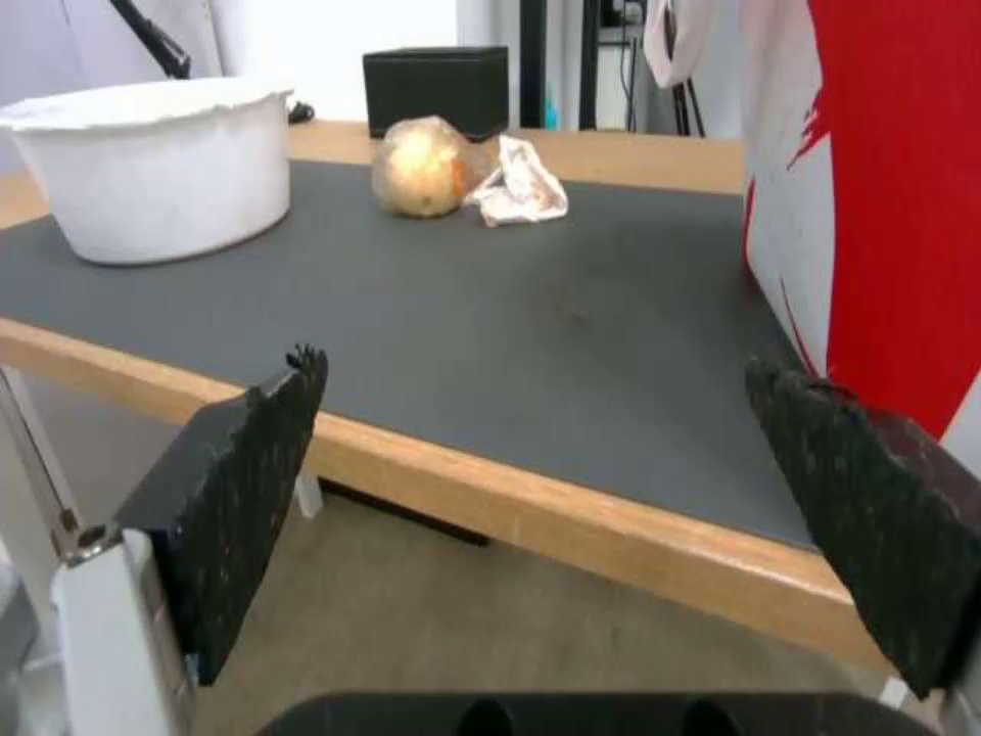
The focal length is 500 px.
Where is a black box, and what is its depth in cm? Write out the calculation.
Location: (458, 85)
Endpoints: (366, 95), (507, 93)
Size in pixels = √((507 - 366)² + (95 - 93)²) = 141 px
True size ≈ 22.5 cm
Distance = focal length · true size / size in pixels = 500 · 22.5 / 141 = 79.8 cm
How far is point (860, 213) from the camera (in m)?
0.18
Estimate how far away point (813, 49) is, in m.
0.19
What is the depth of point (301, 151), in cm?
77.0
